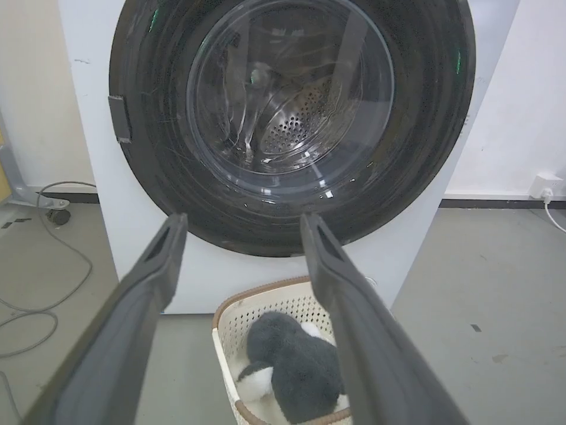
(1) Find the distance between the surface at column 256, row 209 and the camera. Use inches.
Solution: 19.5
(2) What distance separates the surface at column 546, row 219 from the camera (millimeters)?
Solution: 1254
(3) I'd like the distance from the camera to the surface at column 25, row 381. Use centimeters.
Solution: 49.1
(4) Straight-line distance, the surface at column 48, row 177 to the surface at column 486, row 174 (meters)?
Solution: 1.667
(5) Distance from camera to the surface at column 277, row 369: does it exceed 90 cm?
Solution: no
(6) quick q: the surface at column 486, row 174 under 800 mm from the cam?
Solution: no
